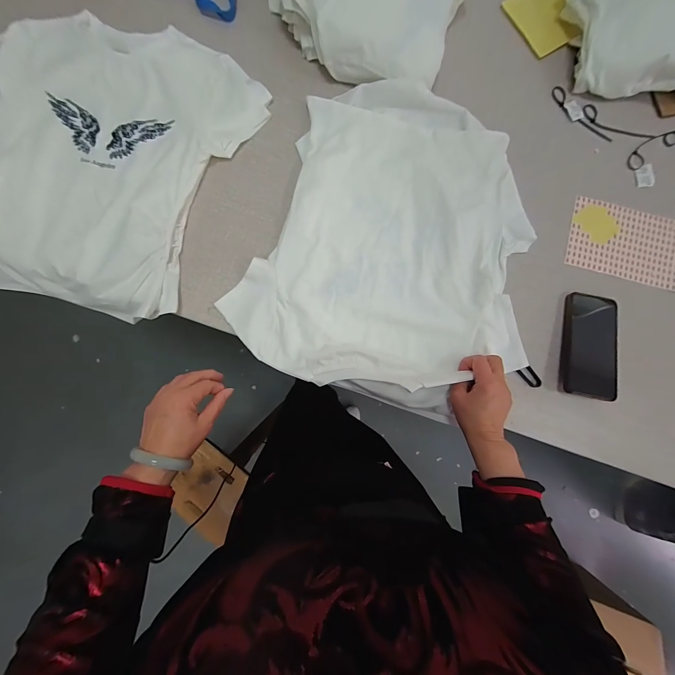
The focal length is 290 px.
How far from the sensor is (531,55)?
1.744ft

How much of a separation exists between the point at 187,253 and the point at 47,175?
0.256m

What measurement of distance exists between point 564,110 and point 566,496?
4.625ft

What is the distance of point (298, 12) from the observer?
456 mm

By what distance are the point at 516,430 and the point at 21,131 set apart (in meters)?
0.922

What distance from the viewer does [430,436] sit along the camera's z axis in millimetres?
1235

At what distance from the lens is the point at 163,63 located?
1.602 ft

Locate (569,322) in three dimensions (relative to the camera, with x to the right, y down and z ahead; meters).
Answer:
(0.373, -0.023, 0.468)

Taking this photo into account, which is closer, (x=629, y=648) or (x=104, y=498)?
(x=104, y=498)

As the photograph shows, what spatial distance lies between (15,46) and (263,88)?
40.5cm

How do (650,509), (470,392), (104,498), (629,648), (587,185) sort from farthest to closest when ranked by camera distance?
(650,509) > (629,648) > (587,185) > (470,392) > (104,498)

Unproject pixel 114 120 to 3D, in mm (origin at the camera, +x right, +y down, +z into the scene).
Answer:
(-375, -365, 491)

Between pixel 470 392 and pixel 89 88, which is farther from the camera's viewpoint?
pixel 89 88

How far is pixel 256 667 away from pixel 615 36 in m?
0.903

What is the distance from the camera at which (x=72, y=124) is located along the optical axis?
0.481 meters

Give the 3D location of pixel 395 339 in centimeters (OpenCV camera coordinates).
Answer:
(9.2, 0.3, 46.4)

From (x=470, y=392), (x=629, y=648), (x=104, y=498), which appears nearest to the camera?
(x=104, y=498)

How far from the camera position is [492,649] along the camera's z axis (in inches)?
6.32

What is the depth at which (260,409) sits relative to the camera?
4.236 ft

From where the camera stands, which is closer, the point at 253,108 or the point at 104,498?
the point at 104,498

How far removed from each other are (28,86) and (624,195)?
3.332ft

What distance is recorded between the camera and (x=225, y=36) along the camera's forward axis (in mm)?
512

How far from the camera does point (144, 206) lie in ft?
1.456
